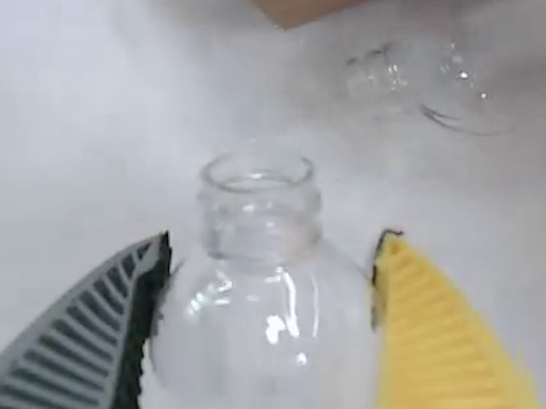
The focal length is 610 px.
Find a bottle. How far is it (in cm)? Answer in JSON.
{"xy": [263, 346], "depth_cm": 10.6}
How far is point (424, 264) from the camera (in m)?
0.114
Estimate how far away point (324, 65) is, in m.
0.181
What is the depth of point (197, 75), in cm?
19.2
